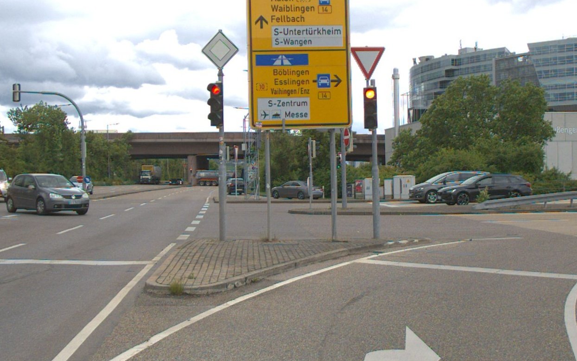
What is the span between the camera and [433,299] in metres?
9.37

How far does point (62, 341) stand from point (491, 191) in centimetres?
3155

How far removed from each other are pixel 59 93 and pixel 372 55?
1272 inches

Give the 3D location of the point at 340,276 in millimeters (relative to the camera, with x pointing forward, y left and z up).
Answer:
(11293, -791, -1378)

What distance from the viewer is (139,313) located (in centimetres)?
842

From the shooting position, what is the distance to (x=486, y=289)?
10.2m

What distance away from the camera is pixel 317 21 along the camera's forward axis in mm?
16456

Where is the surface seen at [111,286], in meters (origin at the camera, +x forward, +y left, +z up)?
(10.26, 2.42, -1.37)

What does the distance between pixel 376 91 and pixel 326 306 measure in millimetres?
8904

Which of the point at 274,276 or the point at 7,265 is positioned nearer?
the point at 274,276

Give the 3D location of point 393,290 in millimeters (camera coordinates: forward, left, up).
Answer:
(10034, -1402, -1400)

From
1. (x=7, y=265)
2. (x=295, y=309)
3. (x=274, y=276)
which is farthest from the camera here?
(x=7, y=265)

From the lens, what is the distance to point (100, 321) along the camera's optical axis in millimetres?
7951

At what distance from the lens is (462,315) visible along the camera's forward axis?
8432 millimetres

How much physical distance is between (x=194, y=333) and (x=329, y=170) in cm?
5334

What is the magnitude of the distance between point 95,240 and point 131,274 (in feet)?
22.2

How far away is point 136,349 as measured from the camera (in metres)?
6.70

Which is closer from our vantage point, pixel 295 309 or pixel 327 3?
pixel 295 309

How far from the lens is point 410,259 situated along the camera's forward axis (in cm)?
1341

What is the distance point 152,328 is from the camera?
25.0ft

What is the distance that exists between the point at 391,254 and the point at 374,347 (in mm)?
7521

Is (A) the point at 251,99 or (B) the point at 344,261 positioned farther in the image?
(A) the point at 251,99

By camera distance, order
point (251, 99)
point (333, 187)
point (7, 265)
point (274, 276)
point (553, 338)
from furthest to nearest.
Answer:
point (333, 187) > point (251, 99) > point (7, 265) > point (274, 276) > point (553, 338)
